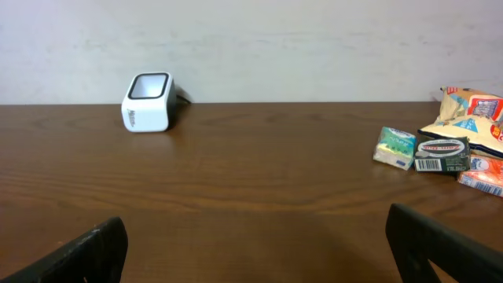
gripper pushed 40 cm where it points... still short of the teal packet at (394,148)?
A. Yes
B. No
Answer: B
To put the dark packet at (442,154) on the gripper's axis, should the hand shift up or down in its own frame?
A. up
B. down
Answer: B
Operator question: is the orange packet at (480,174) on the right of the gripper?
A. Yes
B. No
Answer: A
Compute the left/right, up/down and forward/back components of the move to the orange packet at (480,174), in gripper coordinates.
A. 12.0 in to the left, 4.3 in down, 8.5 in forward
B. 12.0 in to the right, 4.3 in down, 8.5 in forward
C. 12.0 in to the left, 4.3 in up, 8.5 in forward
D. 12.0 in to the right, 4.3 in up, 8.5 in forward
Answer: B
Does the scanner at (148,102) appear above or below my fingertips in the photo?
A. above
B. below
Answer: A
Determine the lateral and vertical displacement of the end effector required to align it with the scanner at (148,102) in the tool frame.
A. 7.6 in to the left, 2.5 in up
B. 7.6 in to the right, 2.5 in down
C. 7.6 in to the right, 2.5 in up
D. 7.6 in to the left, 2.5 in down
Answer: D
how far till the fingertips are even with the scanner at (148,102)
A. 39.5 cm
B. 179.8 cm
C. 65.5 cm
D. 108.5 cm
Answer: A
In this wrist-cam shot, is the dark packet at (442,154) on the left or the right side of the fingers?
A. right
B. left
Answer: A
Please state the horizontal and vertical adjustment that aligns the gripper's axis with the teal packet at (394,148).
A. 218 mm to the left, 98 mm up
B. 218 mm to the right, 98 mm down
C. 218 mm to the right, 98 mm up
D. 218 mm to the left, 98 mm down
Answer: B
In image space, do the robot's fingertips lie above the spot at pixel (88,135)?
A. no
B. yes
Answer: A
